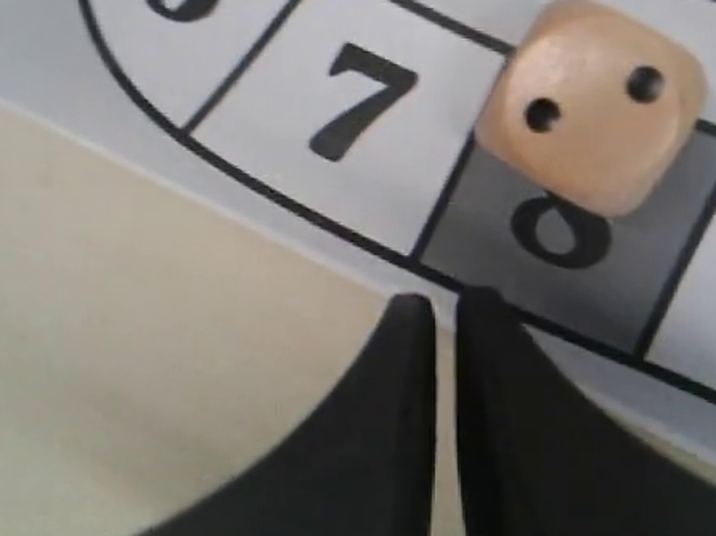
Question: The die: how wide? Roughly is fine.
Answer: 3 cm.

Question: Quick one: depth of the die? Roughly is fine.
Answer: 12 cm.

